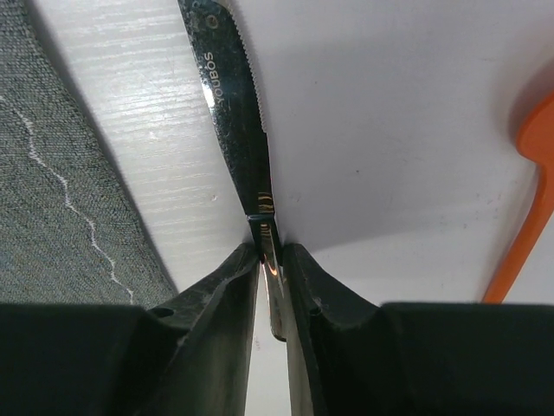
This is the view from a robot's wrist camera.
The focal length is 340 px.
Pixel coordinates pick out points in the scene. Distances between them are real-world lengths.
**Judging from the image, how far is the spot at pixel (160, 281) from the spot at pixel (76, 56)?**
100 mm

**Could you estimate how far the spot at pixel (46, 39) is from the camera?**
92 mm

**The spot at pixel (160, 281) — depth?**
159 mm

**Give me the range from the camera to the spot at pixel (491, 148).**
118 mm

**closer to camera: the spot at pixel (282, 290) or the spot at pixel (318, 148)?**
The spot at pixel (318, 148)

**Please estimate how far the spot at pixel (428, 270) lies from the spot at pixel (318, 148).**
89 mm

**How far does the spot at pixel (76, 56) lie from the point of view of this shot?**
95 mm

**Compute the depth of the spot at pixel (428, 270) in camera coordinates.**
162 mm

